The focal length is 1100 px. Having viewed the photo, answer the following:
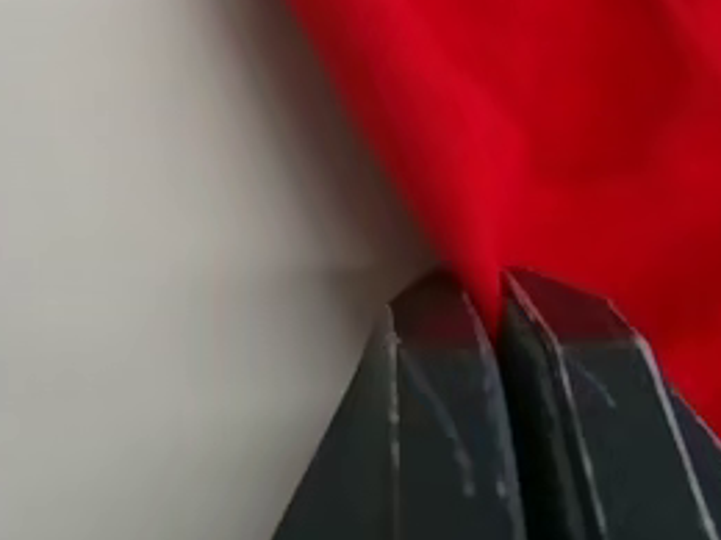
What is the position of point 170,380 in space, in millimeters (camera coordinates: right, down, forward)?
(-17, 10, 99)

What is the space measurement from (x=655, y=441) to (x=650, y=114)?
0.202ft

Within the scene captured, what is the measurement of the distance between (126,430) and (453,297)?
3.3cm

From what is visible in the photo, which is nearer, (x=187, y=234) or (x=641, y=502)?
(x=641, y=502)

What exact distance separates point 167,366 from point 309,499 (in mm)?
37

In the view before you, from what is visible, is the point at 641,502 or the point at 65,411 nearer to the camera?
the point at 641,502

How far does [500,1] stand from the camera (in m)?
0.12

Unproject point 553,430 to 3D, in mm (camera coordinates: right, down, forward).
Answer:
(12, 10, 69)

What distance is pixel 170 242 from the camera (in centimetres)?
10.7

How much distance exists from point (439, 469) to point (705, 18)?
9.3 centimetres

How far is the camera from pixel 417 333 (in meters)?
0.08

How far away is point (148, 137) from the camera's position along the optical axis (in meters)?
0.11

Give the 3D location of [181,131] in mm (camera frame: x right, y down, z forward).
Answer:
(-19, -15, 114)

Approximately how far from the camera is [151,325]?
10.2 cm

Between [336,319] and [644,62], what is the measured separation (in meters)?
0.05

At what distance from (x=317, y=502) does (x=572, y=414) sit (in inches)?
0.66

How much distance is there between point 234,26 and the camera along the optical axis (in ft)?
0.41

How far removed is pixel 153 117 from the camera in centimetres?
11.4

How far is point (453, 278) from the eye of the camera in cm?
8.6

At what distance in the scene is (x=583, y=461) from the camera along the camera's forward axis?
0.07 metres
